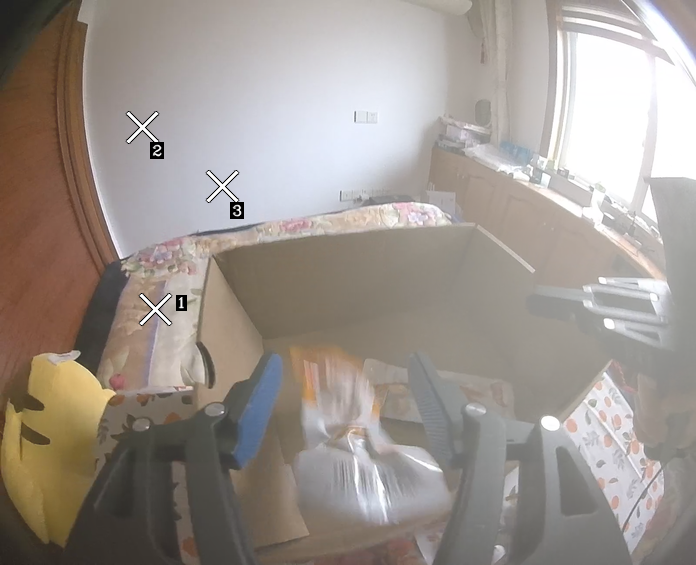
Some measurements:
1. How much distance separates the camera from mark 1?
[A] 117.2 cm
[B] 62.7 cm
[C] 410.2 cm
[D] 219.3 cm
B
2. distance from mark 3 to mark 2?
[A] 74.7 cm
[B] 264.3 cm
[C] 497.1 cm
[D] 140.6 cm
A
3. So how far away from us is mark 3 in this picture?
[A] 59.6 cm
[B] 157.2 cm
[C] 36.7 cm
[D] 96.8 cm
B
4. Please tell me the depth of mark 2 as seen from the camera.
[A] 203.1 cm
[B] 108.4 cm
B
